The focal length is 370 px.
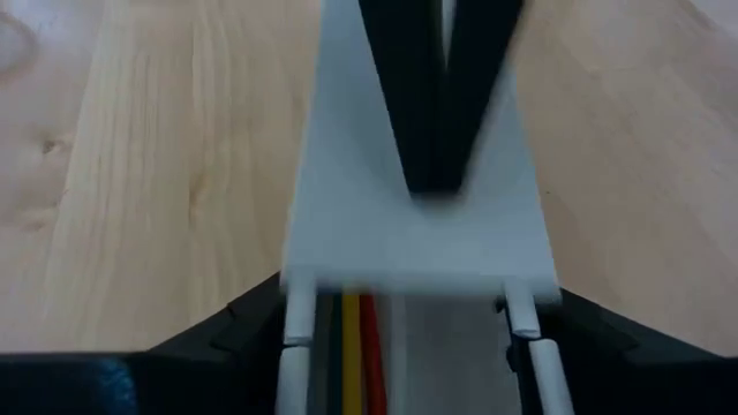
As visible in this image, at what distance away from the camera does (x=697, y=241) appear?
12.1 centimetres

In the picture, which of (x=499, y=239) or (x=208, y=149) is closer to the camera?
(x=499, y=239)

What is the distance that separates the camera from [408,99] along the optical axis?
0.250 ft

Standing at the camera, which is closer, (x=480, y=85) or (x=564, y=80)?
(x=480, y=85)

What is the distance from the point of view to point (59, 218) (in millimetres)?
123

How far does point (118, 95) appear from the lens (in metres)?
0.153

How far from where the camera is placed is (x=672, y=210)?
128mm

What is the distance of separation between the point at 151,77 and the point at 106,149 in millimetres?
40

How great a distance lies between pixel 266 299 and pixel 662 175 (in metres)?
0.145

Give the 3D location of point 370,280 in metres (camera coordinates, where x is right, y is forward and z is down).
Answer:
(0.000, 0.082, 0.015)

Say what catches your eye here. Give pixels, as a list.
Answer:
- cables (351, 345)

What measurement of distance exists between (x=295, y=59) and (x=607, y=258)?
0.146 metres

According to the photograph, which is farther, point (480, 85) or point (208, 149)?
point (208, 149)

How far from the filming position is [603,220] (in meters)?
0.126

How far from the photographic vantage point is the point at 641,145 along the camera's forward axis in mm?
144

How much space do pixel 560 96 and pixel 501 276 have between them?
4.43 inches

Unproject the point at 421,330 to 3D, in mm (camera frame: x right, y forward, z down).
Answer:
(14, 106, 34)

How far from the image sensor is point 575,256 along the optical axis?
0.389ft
